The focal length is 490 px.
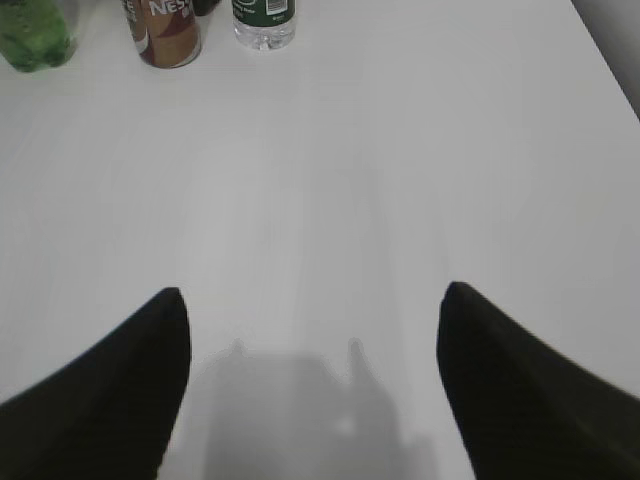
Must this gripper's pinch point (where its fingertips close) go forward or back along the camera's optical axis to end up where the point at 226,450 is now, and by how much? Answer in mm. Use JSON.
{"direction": "forward", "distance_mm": 159}

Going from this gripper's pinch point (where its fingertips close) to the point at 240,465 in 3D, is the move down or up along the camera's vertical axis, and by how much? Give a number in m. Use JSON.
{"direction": "down", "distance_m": 0.110}

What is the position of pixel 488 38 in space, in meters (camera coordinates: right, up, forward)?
(0.175, 0.193, 0.519)

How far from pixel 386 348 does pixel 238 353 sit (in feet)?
0.312

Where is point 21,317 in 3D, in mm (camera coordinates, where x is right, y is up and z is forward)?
(-194, -62, 319)

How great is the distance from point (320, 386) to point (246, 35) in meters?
0.343

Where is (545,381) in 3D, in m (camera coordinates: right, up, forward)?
(0.035, -0.025, 0.078)

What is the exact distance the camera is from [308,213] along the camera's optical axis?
378mm

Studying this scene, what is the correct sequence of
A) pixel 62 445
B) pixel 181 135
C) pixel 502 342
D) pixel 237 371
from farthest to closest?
pixel 181 135 → pixel 237 371 → pixel 502 342 → pixel 62 445

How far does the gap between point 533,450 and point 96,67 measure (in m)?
0.493

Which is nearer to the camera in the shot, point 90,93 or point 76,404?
point 76,404

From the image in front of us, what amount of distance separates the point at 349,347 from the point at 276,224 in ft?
0.357

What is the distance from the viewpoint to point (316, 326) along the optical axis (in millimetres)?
325

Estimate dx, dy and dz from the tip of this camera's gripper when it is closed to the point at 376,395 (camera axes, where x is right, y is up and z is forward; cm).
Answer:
(3.4, -8.1, 18.0)

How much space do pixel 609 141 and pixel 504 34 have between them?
168 mm

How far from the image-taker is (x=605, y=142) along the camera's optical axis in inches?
17.11

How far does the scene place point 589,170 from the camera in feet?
1.362

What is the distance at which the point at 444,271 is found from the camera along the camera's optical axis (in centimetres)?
35.4

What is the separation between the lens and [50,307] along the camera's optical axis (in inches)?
12.75

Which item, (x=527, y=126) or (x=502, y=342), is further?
(x=527, y=126)

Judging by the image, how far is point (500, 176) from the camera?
408 millimetres

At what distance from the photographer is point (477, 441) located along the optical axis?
0.100m

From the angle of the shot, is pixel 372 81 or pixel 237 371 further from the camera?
pixel 372 81

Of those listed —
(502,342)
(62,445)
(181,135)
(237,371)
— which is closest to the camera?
(62,445)

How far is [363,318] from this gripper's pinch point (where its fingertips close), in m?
0.215

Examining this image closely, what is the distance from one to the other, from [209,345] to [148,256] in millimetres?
82

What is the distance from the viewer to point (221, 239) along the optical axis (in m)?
0.361
